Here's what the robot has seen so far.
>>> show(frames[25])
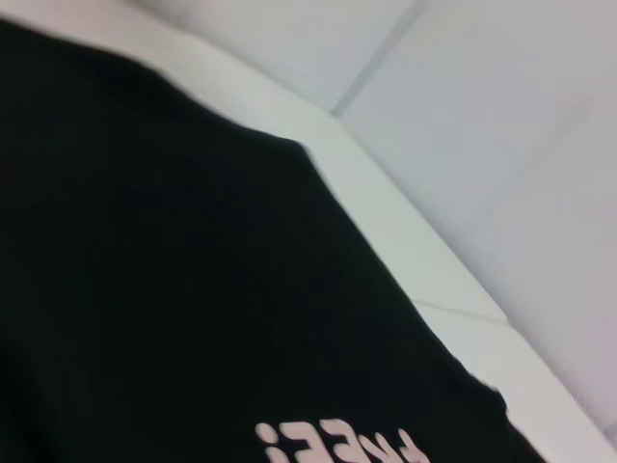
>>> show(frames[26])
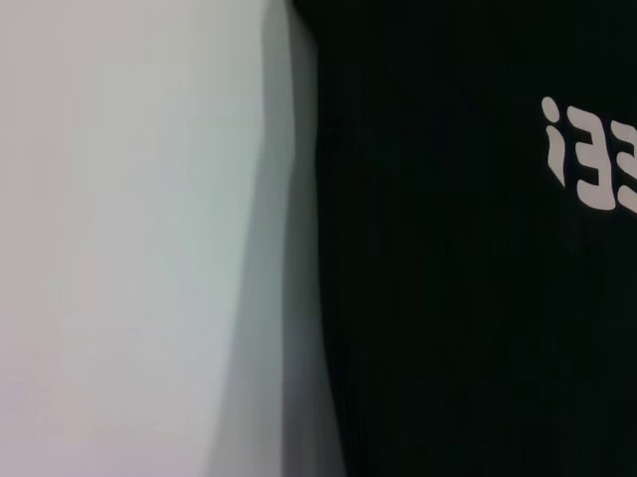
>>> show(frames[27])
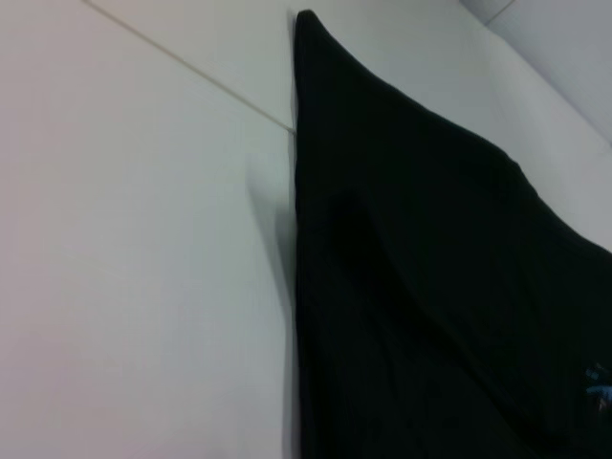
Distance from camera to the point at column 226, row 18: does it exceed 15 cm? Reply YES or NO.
YES
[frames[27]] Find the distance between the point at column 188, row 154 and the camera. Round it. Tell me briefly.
It's 27 cm away.
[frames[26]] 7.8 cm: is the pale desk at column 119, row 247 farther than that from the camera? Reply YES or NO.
YES
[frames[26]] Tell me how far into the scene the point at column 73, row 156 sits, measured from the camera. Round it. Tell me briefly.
I'd say 16 cm.
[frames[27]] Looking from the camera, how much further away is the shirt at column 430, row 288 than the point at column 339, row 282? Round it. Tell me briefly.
6 cm.
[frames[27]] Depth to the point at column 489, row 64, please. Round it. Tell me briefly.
The depth is 78 cm.
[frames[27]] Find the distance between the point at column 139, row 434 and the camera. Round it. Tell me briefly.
I'd say 18 cm.
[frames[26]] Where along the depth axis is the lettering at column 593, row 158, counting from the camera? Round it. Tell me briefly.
31 cm.
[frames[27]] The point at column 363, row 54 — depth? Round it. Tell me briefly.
The point at column 363, row 54 sits about 49 cm away.
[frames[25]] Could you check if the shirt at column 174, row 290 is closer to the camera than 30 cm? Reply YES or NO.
NO
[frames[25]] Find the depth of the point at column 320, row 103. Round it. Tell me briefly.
That's 115 cm.
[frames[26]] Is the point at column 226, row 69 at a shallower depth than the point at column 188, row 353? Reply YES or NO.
NO
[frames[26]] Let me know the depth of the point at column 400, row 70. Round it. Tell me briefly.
It's 24 cm away.
